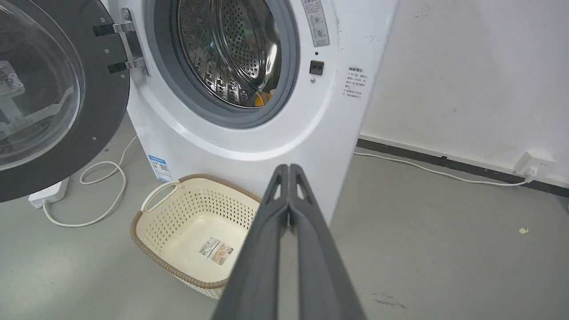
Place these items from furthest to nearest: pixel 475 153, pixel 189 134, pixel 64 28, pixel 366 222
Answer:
pixel 475 153 > pixel 366 222 > pixel 189 134 > pixel 64 28

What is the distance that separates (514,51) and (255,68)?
84.8cm

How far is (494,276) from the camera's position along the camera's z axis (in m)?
0.574

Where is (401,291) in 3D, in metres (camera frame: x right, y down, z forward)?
(0.307, 0.343, 0.546)

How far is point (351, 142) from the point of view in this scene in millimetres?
403

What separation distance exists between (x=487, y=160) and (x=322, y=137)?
859 mm

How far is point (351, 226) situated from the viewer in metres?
0.693

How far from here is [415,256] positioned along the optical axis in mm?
618

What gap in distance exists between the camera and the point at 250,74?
0.833 meters

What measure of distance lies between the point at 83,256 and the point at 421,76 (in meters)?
1.204

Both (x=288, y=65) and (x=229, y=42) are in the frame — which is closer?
(x=288, y=65)

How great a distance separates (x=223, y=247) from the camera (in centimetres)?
61.2

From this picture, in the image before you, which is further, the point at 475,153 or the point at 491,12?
the point at 475,153

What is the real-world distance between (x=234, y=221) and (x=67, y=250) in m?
0.476

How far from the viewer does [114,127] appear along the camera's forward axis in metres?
0.495

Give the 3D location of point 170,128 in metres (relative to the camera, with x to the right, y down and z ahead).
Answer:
(-0.298, -0.081, 0.575)

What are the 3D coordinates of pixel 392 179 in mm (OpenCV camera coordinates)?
(438, 85, 860)

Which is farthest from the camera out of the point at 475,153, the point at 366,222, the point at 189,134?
the point at 475,153

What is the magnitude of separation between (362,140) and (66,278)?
109.5 centimetres

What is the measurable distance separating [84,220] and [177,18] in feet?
2.194

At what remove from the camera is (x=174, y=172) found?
69.6 cm

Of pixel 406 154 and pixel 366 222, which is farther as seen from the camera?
pixel 406 154

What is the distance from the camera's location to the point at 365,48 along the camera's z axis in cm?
30.8
